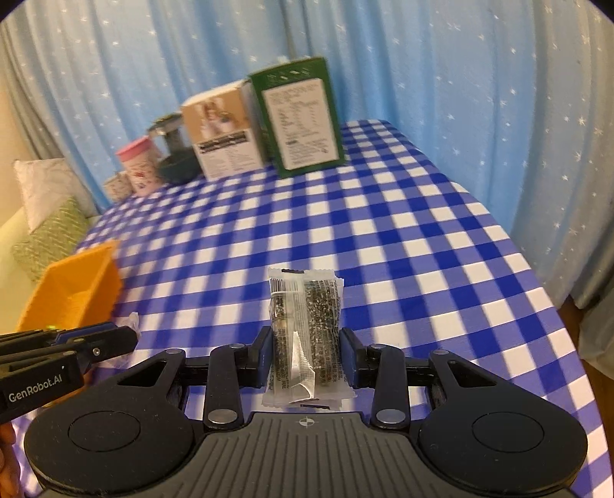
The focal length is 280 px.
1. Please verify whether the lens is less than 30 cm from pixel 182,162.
No
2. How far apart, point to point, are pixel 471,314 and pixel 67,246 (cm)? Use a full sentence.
Pixel 67,246 lies at a distance from pixel 471,314 of about 143.8 cm.
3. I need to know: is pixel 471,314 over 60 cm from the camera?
No
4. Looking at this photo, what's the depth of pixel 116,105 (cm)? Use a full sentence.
From where the picture was taken, pixel 116,105 is about 79.2 cm away.
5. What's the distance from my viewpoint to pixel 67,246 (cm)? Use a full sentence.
Pixel 67,246 is at a depth of 96.5 cm.
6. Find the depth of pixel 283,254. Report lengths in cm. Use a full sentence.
Measured from the camera, pixel 283,254 is 36.9 cm away.
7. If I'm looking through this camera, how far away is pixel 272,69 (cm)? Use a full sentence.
The distance between the lens and pixel 272,69 is 37.7 cm.
